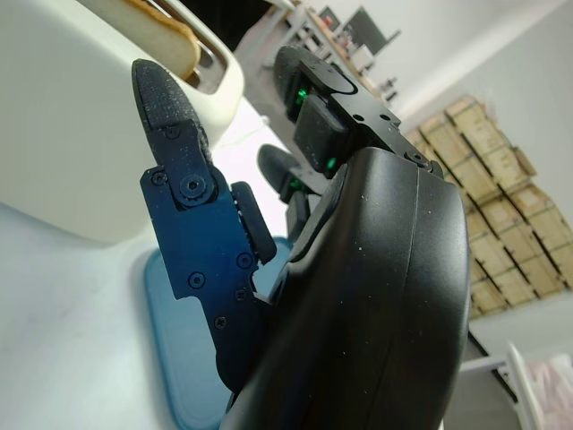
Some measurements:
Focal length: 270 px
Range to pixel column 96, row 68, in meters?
0.127 meters, roughly.

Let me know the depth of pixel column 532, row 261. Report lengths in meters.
About 2.335 meters from the camera.

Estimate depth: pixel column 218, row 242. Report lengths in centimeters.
7.3 centimeters.

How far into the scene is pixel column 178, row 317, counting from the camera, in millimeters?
That's 241 millimeters.

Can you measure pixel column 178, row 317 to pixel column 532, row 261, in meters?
I'd say 3.142 meters.

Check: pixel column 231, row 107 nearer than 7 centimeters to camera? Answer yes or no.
no

